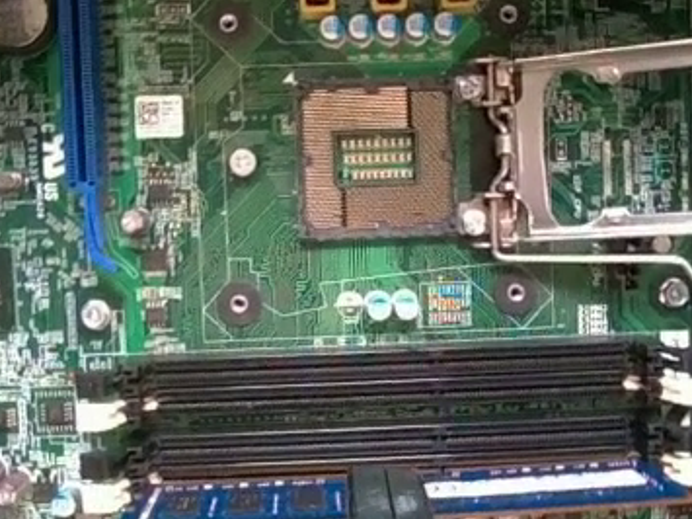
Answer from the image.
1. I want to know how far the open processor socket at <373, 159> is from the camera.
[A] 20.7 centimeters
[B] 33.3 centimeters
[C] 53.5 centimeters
[A] 20.7 centimeters
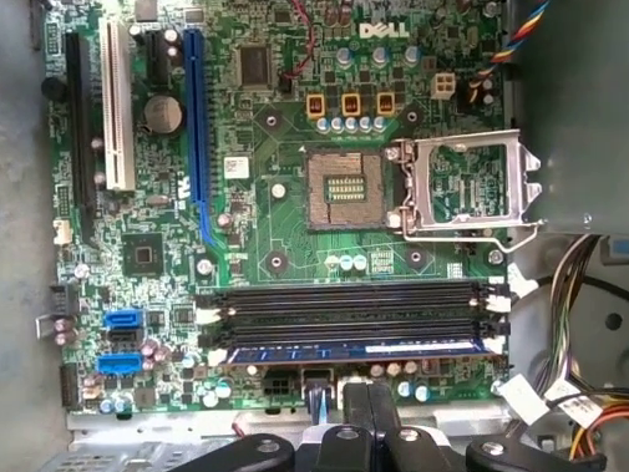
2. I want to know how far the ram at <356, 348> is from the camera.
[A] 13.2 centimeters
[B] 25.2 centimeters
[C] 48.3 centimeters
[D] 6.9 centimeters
[B] 25.2 centimeters
